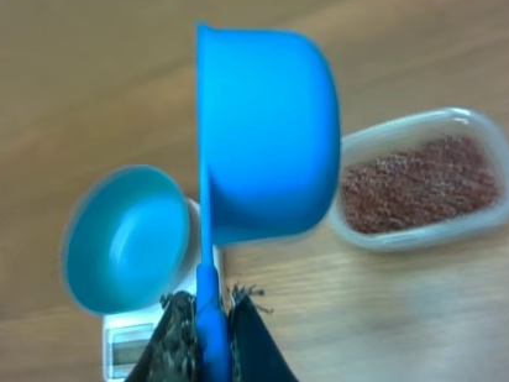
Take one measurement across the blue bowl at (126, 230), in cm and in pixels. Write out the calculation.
Physical size ≈ 16.4 cm
Edges: (126, 167), (126, 310)
Apparent size = 310 − 167 = 143 px
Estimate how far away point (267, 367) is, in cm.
6.0
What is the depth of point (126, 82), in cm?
70.6
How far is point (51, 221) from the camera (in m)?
0.65
